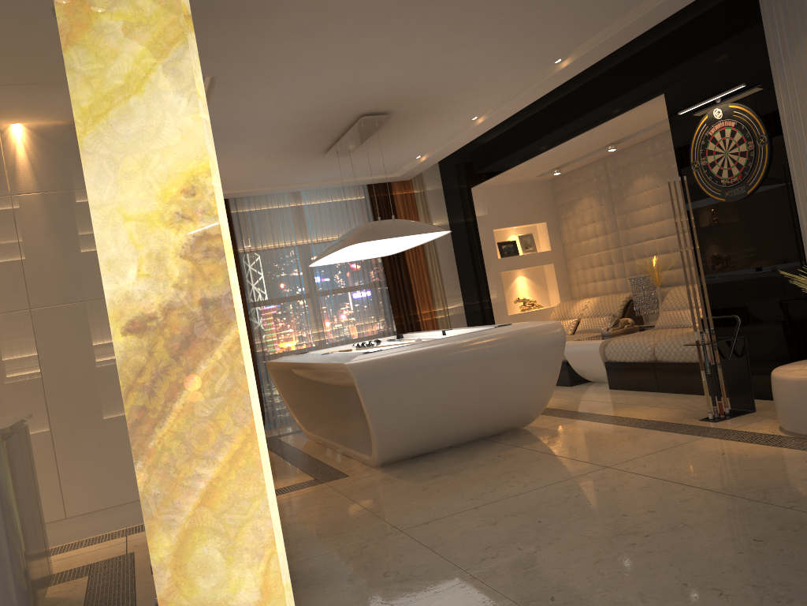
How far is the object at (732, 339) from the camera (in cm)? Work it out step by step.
Edge pixels: (726, 315), (728, 359)
Physical span ≈ 29.6 cm
Apparent span = sqrt((728 - 726)^2 + (359 - 315)^2) = 44 px
Focal length ≈ 700 px
Distance = focal length * physical span / apparent span = 700 * 29.6 / 44 = 470.9 cm
